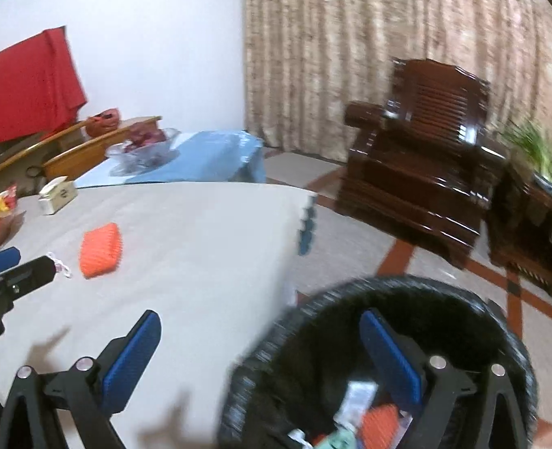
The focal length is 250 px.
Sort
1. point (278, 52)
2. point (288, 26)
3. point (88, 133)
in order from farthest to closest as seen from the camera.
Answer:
point (278, 52) > point (288, 26) > point (88, 133)

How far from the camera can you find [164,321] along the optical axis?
0.841 ft

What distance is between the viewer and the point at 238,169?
0.968m

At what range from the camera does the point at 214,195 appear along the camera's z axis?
51.9 cm

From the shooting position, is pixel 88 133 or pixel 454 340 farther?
pixel 88 133

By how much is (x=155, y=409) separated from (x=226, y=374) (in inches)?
3.25

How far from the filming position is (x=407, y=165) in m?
1.124

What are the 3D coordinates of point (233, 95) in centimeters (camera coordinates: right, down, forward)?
(-41.5, -133.9, 229.8)

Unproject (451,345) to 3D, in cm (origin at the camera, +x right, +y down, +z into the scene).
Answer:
(22.8, 14.8, 23.0)

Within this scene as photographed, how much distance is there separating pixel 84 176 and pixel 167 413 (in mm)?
927

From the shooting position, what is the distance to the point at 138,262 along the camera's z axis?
1.125ft

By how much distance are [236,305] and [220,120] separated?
2366 mm

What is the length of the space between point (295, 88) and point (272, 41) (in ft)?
1.808

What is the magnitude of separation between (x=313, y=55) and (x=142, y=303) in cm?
224.2

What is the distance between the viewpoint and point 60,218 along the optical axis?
18.99 inches

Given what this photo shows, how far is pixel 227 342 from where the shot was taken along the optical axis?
239 millimetres

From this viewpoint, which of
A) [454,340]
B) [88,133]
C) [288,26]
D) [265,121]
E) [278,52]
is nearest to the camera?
[454,340]

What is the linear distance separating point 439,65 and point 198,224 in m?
1.779

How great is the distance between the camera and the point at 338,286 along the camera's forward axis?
0.260 m

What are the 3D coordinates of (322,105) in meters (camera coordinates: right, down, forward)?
(0.421, -1.047, 1.995)

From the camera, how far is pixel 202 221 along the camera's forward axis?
43.6 centimetres

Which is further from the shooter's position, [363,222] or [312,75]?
[312,75]
